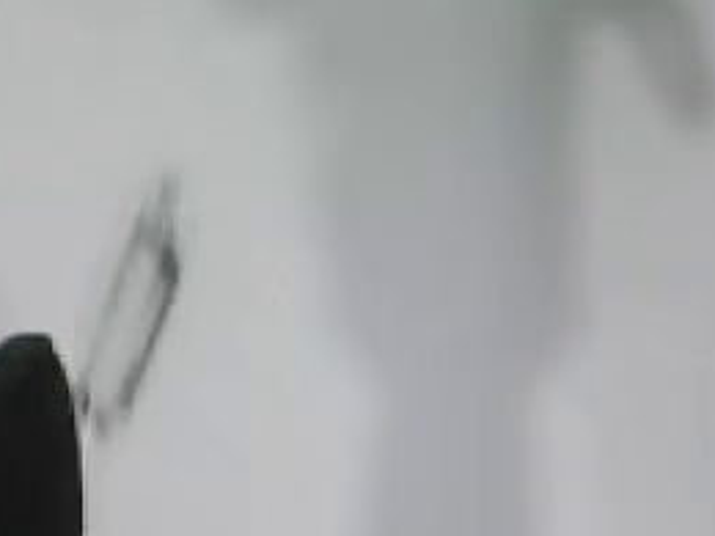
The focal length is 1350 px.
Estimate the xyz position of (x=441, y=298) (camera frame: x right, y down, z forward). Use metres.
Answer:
(0.021, 0.008, 0.344)

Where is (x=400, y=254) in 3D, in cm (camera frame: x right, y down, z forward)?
(1.1, -0.4, 34.4)

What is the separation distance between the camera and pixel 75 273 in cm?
35.3

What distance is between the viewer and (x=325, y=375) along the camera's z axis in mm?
348

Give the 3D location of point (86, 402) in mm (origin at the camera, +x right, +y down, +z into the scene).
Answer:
(-68, 33, 349)

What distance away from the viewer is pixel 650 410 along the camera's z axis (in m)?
0.34

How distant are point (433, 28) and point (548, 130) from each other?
39mm

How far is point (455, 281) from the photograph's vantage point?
34.3cm

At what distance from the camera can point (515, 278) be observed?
342 mm

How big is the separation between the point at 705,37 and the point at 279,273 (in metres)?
0.12

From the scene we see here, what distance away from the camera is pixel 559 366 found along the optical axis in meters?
0.34

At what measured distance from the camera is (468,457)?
1.135 feet

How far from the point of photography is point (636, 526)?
0.34 metres

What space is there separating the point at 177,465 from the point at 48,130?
9.2 cm

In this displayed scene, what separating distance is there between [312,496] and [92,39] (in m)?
0.13

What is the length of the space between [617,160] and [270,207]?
3.51 inches

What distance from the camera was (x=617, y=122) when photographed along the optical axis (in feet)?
1.10

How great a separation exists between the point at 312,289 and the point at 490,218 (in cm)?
4.9
